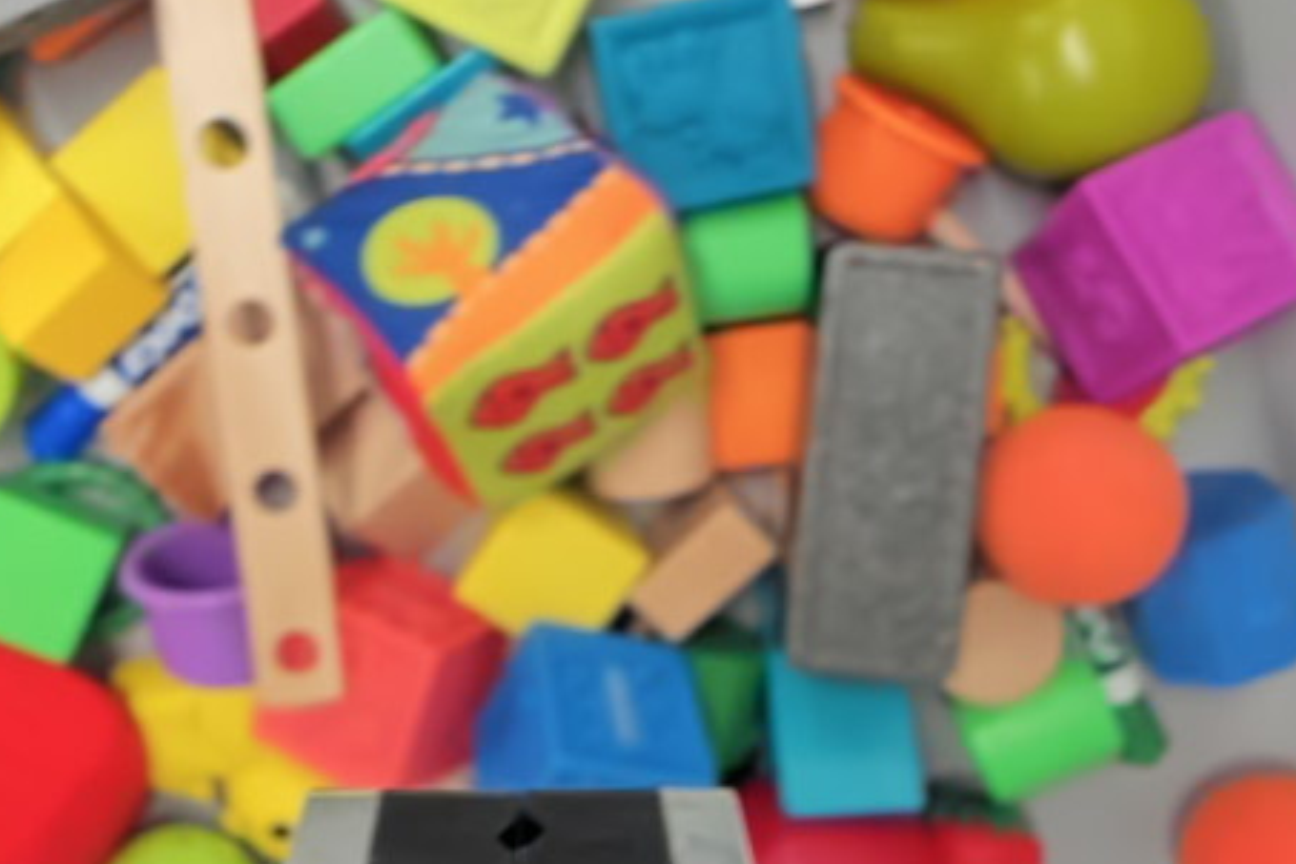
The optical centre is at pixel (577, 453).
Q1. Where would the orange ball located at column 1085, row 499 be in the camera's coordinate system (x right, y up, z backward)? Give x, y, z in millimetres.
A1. [146, -13, -416]

